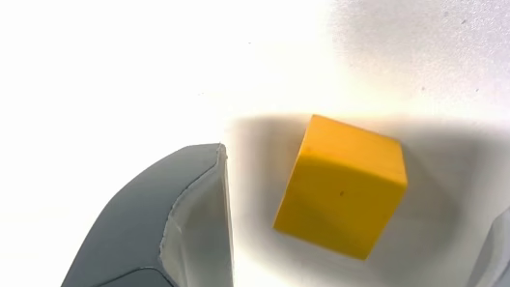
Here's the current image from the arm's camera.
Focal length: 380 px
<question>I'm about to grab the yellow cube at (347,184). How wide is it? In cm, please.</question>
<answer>4.0 centimetres.</answer>
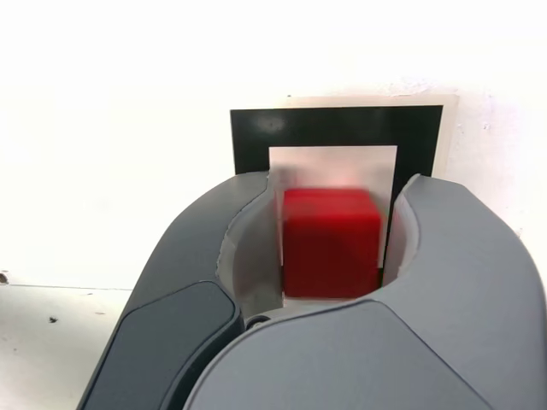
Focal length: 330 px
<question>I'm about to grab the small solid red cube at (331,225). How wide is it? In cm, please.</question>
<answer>3.9 centimetres.</answer>
